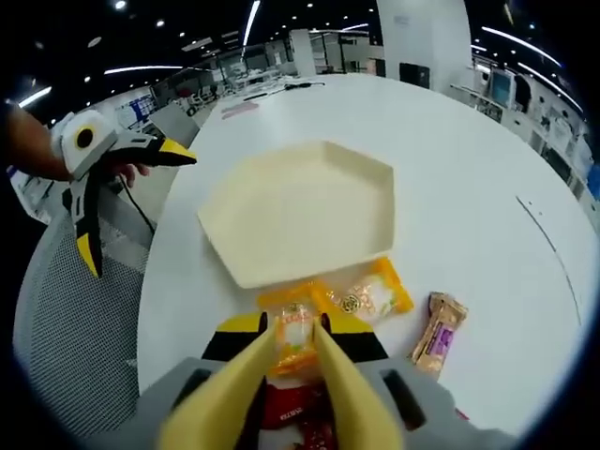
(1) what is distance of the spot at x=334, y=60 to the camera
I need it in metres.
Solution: 4.30
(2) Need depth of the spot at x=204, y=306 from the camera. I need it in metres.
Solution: 0.16
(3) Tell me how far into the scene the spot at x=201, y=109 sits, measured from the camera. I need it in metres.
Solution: 5.36
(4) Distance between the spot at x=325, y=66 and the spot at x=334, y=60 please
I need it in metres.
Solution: 0.34
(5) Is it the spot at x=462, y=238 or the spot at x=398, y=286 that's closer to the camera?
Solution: spot at x=398, y=286
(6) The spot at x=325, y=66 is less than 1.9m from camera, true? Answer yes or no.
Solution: no
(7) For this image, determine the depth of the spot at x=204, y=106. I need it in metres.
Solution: 5.36
